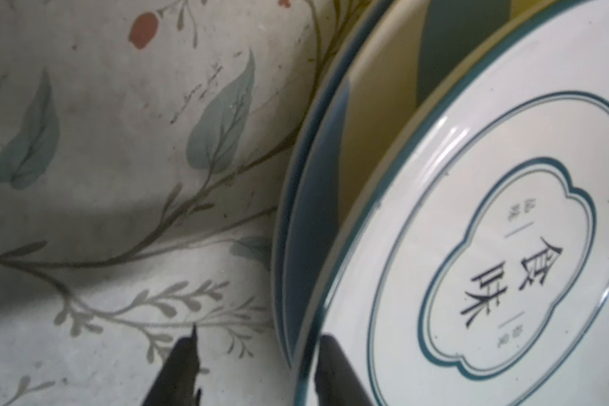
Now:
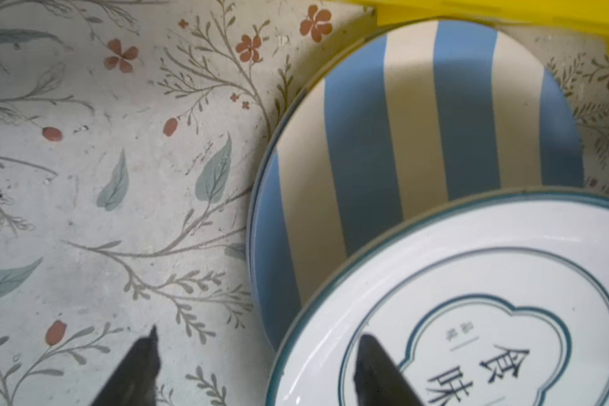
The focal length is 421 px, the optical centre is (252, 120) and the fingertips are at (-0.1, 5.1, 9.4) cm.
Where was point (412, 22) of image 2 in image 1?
out of view
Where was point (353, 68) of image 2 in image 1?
out of view
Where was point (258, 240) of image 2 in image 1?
[297, 207]
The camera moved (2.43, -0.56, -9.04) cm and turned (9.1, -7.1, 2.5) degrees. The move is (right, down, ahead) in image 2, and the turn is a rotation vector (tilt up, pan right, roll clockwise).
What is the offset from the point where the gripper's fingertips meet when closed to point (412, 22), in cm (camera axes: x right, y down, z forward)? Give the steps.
Match in image 1: out of view, so can't triangulate
Estimated depth ≈ 20.2 cm
Right of the camera ≈ 7.7 cm
Down from the camera ≈ -4.4 cm
Offset = (right, down, depth) - fingertips = (7.7, -4.4, 20.2) - (-0.1, 5.1, 9.4) = (7.8, -9.5, 10.8) cm
Would closing now pinch that exact spot? no
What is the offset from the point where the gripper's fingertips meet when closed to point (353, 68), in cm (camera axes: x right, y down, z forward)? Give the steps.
Match in image 1: out of view, so can't triangulate
Estimated depth ≈ 19.7 cm
Right of the camera = (x - centre x) × depth / focal length = (353 - 252) × 19.7 / 421 = 4.7 cm
Down from the camera = (y - centre y) × depth / focal length = (68 - 120) × 19.7 / 421 = -2.4 cm
Offset = (right, down, depth) - fingertips = (4.7, -2.4, 19.7) - (-0.1, 5.1, 9.4) = (4.8, -7.5, 10.3) cm
Would closing now pinch that exact spot? no
